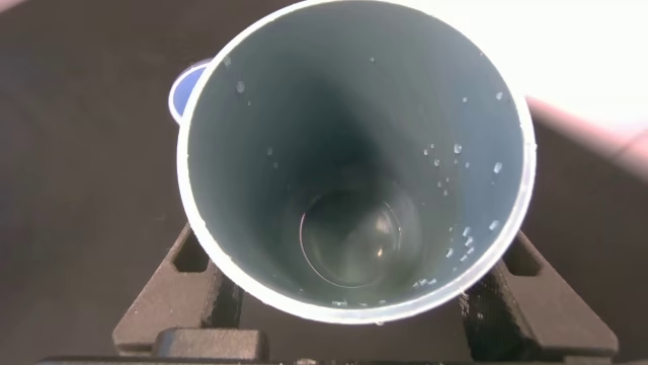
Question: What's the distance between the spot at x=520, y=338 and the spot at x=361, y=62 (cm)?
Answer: Just about 9.0 cm.

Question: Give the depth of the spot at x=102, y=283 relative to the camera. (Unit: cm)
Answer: Depth: 29.7 cm.

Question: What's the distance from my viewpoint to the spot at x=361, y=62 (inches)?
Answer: I'd say 4.3 in.

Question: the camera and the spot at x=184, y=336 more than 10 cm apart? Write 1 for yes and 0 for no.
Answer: 0

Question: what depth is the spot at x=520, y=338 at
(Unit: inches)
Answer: Maybe 3.0 in.

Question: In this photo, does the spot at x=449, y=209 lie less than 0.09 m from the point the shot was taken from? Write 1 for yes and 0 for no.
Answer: 0

